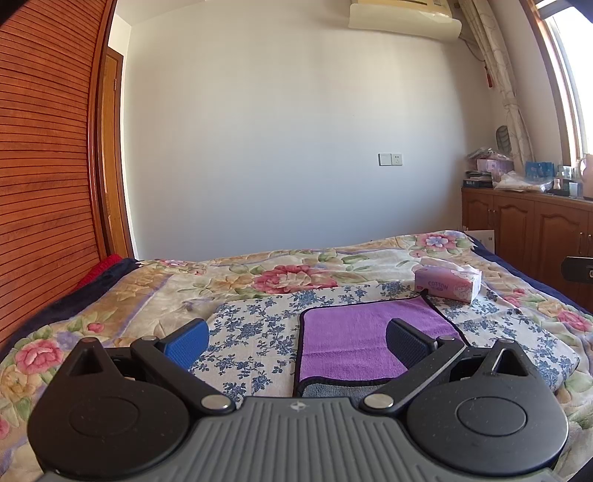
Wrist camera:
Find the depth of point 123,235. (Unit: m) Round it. 1.73 m
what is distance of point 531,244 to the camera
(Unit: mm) 1128 mm
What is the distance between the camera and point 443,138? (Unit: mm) 1733 mm
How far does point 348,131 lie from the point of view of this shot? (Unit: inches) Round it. 68 in
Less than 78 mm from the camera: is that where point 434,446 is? Yes
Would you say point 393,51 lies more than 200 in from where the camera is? No
